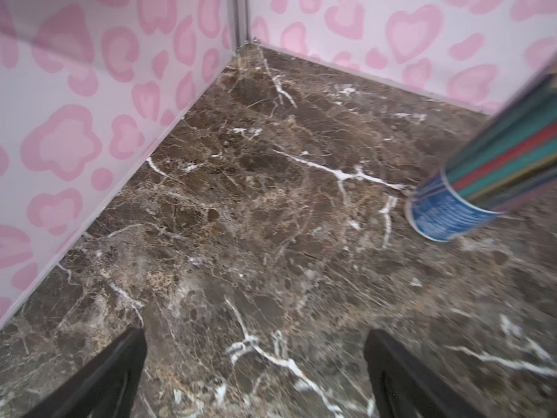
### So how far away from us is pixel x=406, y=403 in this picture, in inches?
3.2 inches

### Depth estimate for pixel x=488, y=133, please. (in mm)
203 millimetres

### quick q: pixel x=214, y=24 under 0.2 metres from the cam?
nope

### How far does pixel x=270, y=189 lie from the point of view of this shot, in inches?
12.2 inches

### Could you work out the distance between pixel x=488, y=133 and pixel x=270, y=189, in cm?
20.9 centimetres

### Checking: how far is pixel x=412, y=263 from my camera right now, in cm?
27.8 centimetres

